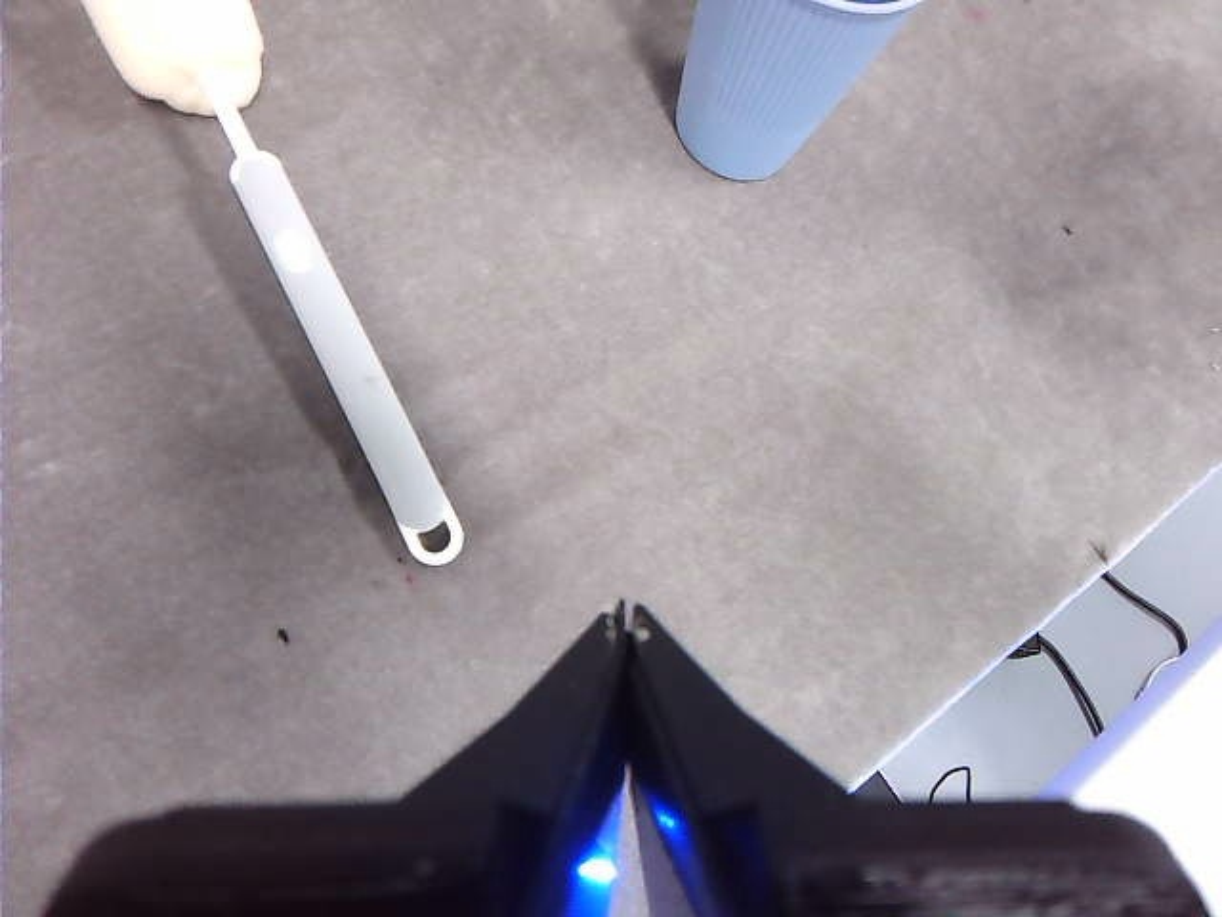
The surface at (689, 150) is 0 mm above the tabletop.
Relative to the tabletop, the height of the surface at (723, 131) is 26 mm.
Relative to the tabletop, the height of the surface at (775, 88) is 62 mm.
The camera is 304 mm above the tabletop.
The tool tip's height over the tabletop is 181 mm.
